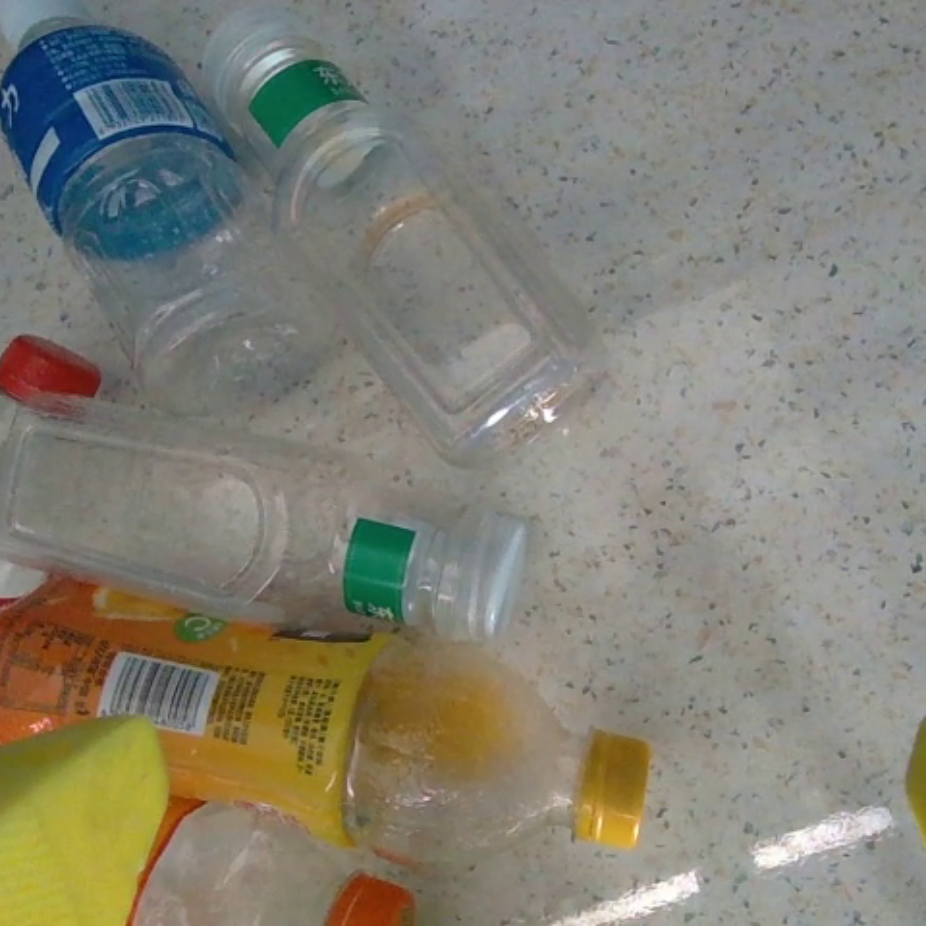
Which side of the yellow cap at 610,791, right or left in the camera view, faces away from the barcode at 168,693? right
An arm moving in from the image's right side grabs the first object it reaches horizontally. Which is it, the barcode at 168,693 or the yellow cap at 610,791? the yellow cap
